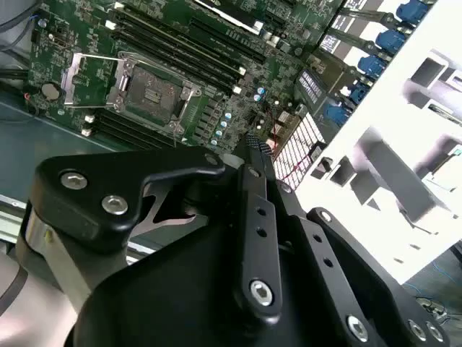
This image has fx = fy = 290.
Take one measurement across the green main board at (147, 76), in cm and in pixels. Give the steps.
Physical size ≈ 31.9 cm
Edges: (29, 76), (297, 76)
Size in the image = 297 − 29 = 268 px
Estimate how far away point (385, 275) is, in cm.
9.2
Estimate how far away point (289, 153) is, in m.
0.304
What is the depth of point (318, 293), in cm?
7.3
